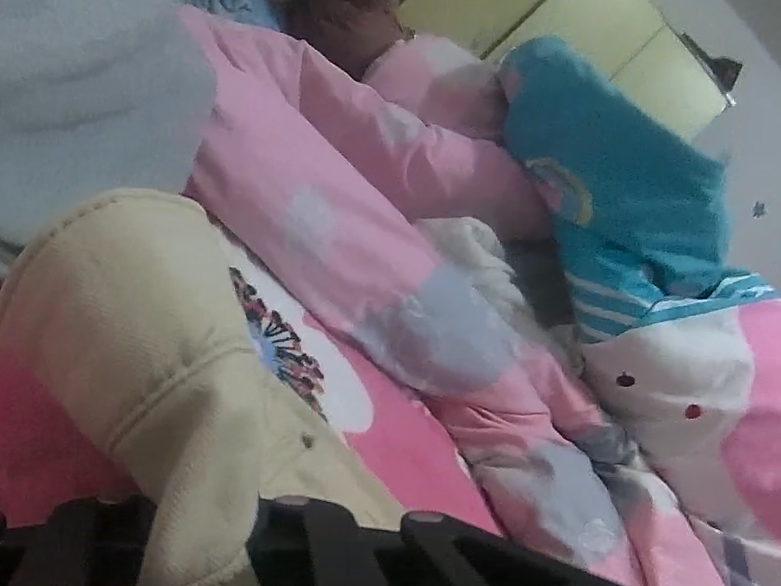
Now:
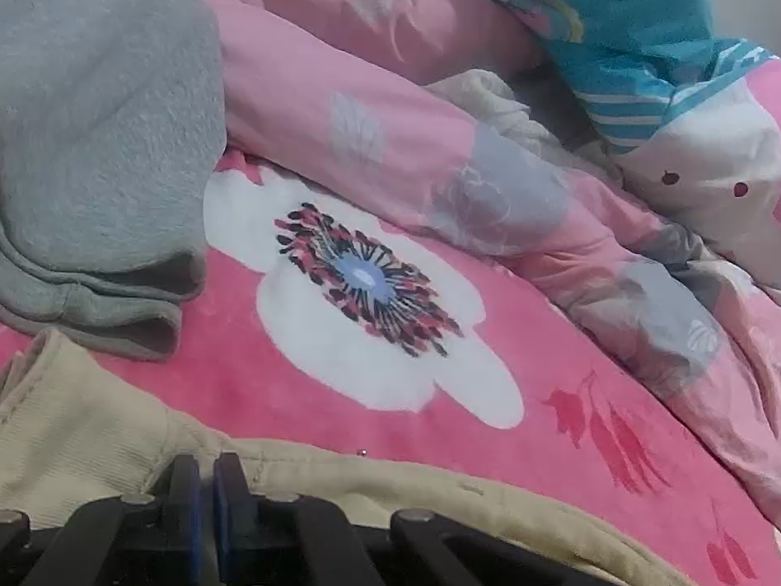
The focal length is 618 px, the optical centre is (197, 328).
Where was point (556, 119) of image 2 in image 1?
[544, 296]
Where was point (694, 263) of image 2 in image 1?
[621, 467]
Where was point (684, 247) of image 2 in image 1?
[617, 449]
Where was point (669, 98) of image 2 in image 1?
[651, 304]
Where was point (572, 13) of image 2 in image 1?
[587, 197]
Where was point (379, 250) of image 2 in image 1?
[286, 334]
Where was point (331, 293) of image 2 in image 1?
hidden
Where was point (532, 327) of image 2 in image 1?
[417, 462]
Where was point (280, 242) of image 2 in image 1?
hidden
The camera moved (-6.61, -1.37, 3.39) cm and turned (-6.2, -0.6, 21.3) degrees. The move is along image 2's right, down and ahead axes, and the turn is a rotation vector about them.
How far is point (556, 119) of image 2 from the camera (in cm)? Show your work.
In image 1: (544, 296)
Lens distortion: too large to triangulate
Depth ≈ 65.6 cm
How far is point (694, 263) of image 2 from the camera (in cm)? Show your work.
In image 1: (621, 467)
Lens distortion: too large to triangulate
Depth ≈ 53.4 cm
